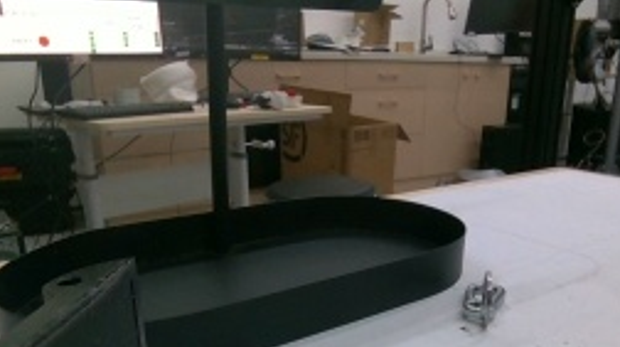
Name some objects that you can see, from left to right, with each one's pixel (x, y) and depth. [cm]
- white desk: [84, 134], 161.8 cm
- computer monitor: [249, 33], 188.8 cm
- stool: [318, 185], 150.5 cm
- cardboard box: [335, 143], 238.1 cm
- wooden cabinet: [441, 104], 320.0 cm
- small silver metal object: [480, 303], 31.2 cm

